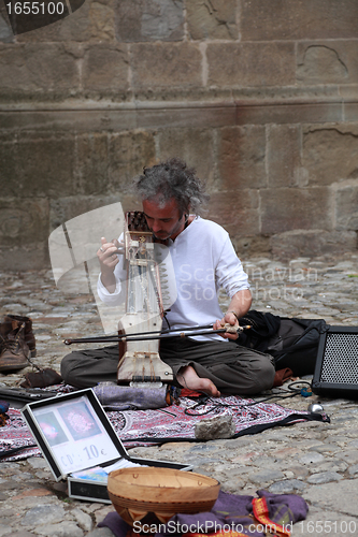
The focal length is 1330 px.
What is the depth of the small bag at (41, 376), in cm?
769.1
